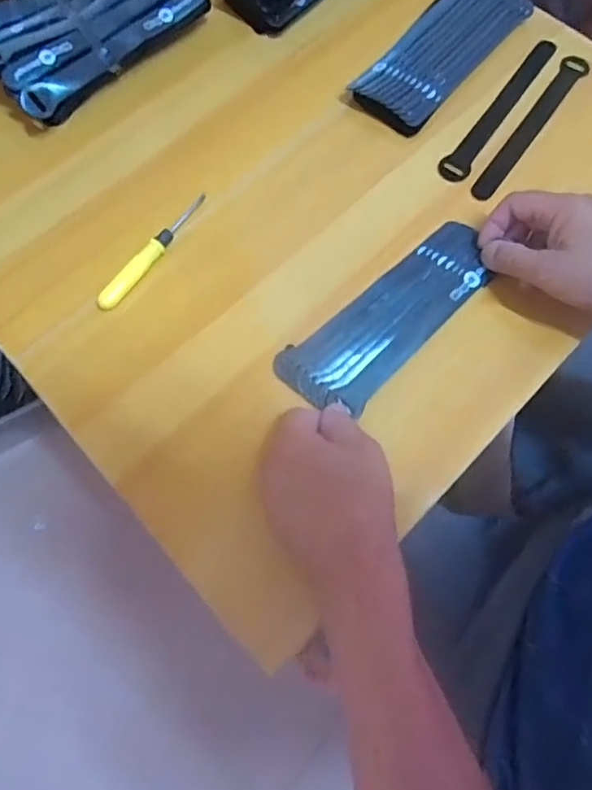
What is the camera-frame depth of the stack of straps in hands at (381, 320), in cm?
45.6
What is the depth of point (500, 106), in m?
0.530
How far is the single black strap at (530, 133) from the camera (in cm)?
52.6
